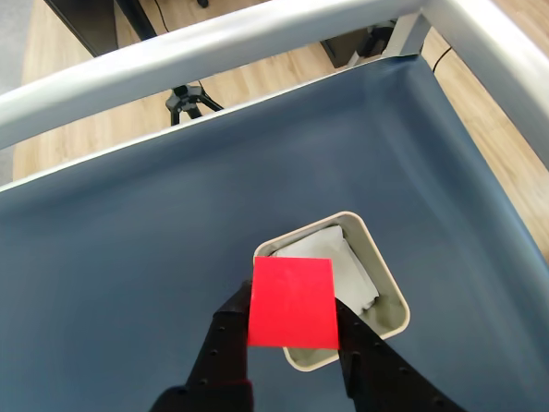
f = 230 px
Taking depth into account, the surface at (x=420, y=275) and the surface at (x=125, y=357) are 29 centimetres apart.
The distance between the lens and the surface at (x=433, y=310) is 21 centimetres.
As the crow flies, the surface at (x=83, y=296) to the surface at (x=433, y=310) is 34 centimetres.
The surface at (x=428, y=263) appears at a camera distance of 22 centimetres.
